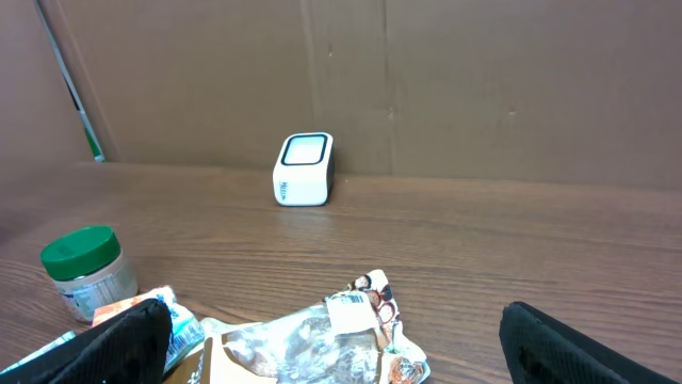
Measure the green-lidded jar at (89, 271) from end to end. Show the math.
Real span ≈ 8.9 cm
Endpoints: (70, 232), (106, 304)
Span in the image = sqrt((106 - 70)^2 + (304 - 232)^2) = 80 px
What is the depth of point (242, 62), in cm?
67.2
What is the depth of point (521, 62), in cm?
49.4
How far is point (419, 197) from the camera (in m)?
0.555
